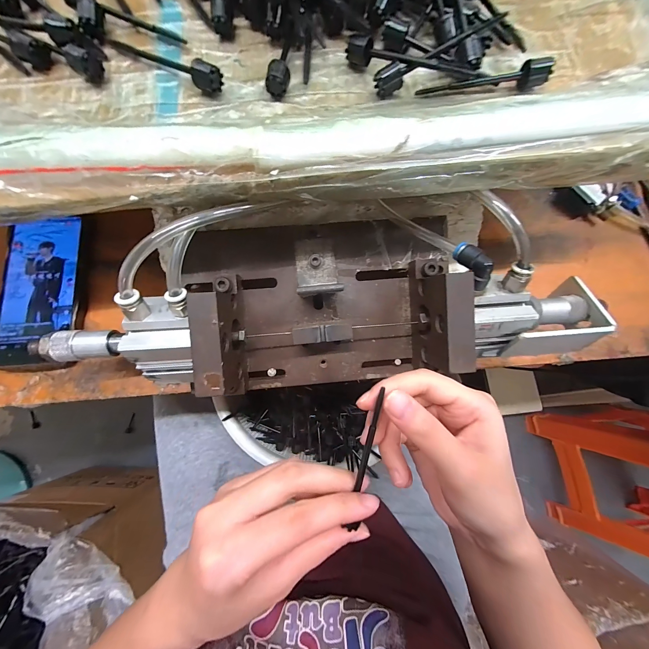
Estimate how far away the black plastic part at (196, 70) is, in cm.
18.2
